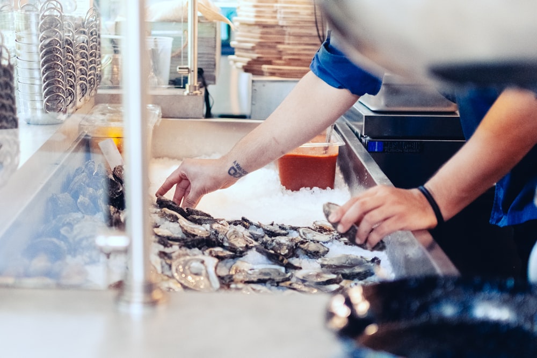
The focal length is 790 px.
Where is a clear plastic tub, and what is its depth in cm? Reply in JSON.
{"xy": [112, 124], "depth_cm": 133.0}
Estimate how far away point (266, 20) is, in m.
1.808
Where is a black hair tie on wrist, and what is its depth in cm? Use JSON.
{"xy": [432, 204], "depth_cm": 111.0}
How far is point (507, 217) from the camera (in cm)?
132.5
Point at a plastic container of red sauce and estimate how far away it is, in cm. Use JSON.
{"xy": [311, 164], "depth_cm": 137.5}
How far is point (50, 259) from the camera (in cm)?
97.6
